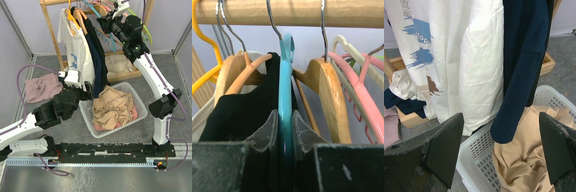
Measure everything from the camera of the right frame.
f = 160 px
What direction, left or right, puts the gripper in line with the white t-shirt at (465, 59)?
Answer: Left.
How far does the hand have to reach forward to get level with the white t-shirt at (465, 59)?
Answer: 7.0 cm.
